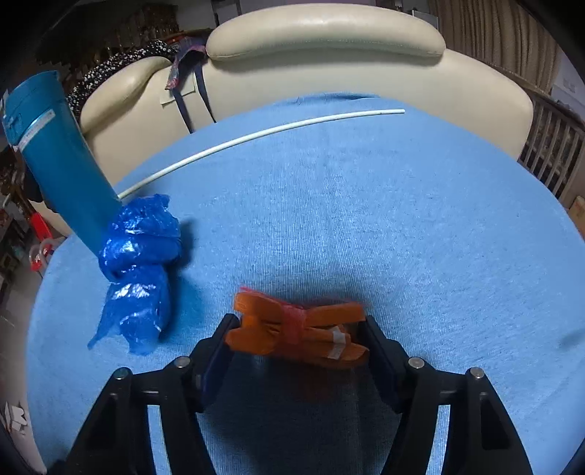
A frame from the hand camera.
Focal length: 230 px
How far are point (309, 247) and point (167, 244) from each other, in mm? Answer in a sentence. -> The 3D distance between point (309, 247) and point (167, 244) comes to 103 millimeters.
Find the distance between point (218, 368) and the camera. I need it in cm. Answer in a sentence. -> Point (218, 368) is at a depth of 8.2 centimeters.
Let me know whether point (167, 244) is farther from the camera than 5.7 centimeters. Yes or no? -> Yes.
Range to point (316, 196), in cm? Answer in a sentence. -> The distance from the camera to point (316, 196) is 20.0 centimeters.
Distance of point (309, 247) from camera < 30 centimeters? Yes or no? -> Yes.
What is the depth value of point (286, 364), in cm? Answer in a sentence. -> Point (286, 364) sits 11.8 centimeters from the camera.
